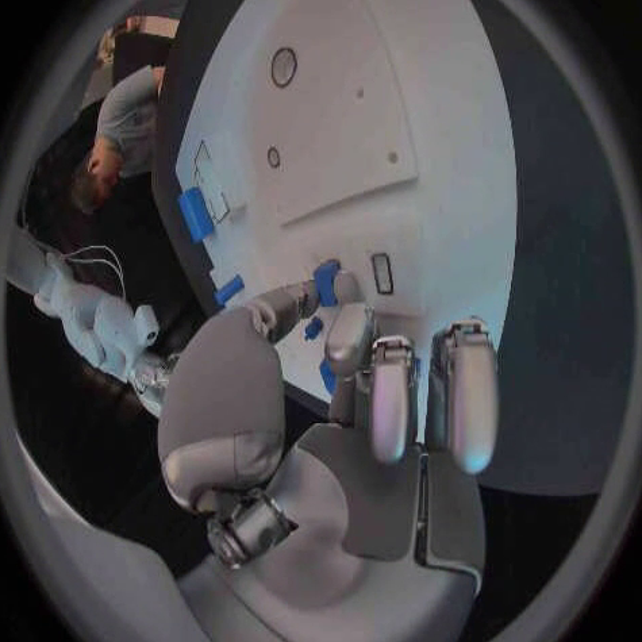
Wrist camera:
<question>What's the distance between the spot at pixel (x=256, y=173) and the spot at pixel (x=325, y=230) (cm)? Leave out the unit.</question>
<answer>7.2</answer>
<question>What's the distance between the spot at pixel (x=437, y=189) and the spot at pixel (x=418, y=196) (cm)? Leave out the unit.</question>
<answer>1.1</answer>
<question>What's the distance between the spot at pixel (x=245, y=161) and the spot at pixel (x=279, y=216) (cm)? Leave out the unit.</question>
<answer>5.7</answer>
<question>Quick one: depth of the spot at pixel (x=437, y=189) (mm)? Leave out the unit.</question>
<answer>74</answer>
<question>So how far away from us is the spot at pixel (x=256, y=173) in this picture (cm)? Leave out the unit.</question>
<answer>12.6</answer>
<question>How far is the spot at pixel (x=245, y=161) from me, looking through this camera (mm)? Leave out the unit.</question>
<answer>131</answer>
